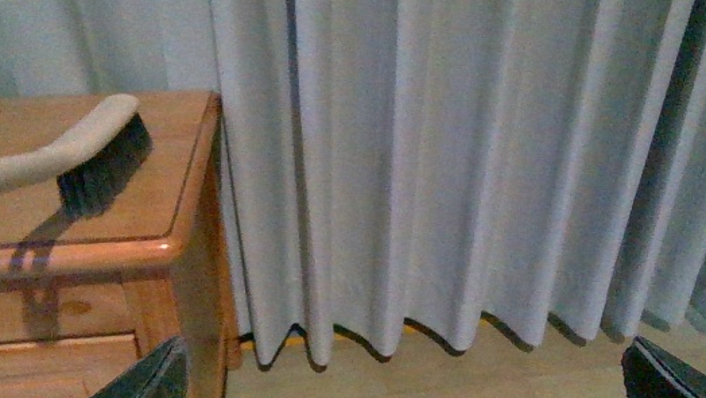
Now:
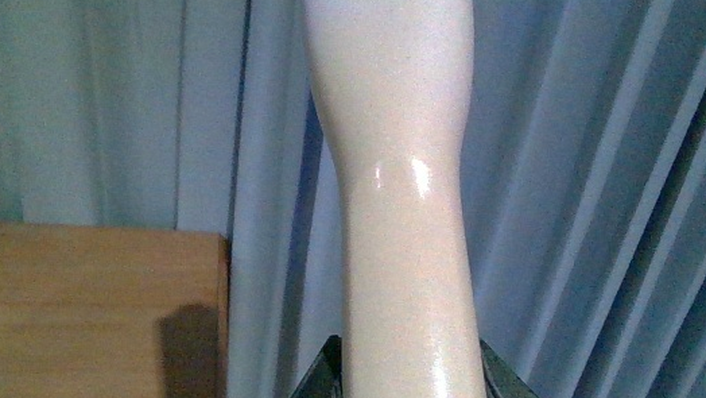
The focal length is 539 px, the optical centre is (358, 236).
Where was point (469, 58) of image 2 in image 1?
out of view
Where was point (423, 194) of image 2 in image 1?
out of view
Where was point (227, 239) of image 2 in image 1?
[218, 91]
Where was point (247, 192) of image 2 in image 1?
[227, 31]
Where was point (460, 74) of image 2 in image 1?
out of view
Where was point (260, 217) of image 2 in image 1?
[248, 60]
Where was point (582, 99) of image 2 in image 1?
out of view
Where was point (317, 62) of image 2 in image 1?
out of view
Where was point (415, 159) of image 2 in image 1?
out of view
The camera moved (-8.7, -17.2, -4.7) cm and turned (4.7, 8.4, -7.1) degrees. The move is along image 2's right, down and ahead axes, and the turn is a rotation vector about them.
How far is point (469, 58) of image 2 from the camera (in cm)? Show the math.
Match in image 1: out of view, so can't triangulate
Depth ≈ 10.7 cm
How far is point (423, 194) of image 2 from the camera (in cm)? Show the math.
Match in image 1: out of view, so can't triangulate
Depth ≈ 9.1 cm
